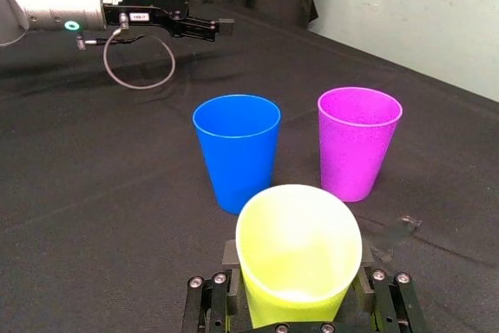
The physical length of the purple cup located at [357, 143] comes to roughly 9.6 centimetres.
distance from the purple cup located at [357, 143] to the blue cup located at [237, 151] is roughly 8.7 centimetres
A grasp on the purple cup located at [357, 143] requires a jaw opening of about 5.3 centimetres.
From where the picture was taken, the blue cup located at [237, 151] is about 23.0 centimetres away.
